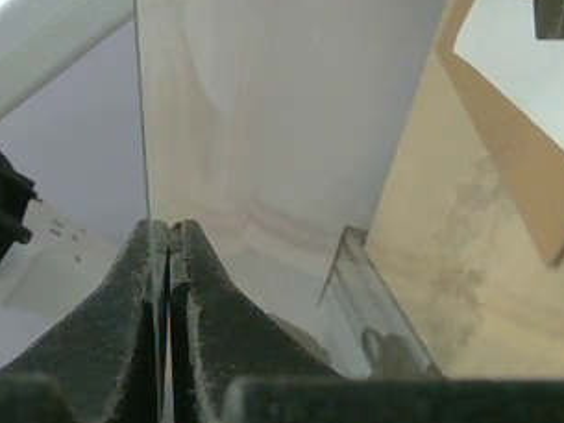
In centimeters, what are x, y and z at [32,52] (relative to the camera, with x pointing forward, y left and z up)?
(41.9, 13.6, 8.6)

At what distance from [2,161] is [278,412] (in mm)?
506

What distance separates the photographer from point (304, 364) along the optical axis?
0.272 ft

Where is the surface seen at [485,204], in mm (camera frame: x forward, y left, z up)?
(613, -146, 7)

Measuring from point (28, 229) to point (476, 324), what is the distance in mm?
318

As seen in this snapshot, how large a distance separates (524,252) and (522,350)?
2.48 inches

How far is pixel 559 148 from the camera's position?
1.752ft

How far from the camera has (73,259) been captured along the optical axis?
49.8cm

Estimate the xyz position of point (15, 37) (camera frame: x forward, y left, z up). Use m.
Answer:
(0.414, 0.144, 0.094)

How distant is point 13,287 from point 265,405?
1.605ft

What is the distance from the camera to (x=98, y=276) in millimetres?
511

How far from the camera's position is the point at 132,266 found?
114 mm

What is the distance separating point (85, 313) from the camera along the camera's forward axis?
96 millimetres

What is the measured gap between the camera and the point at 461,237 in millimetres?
632

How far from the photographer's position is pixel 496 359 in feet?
1.856

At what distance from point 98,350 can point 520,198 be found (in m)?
0.518

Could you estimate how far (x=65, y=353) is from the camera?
8.3cm
